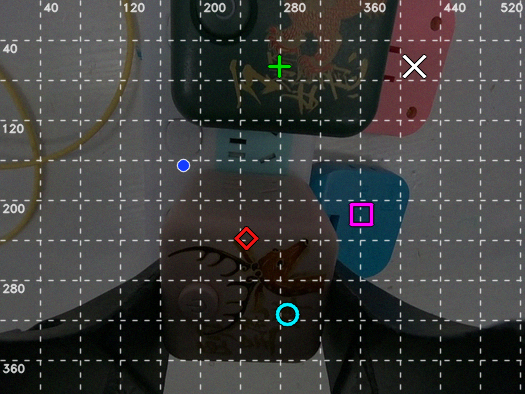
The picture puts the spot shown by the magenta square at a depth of 17.3 cm.
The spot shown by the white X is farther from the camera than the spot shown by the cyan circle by 4.8 cm.
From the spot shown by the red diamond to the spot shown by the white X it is 12.0 cm.
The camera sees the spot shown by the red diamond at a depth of 9.3 cm.
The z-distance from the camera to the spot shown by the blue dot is 13.8 cm.
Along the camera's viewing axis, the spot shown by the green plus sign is 7.8 cm out.
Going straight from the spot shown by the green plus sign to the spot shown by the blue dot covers 7.3 cm.
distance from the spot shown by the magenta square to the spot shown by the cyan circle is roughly 8.9 cm
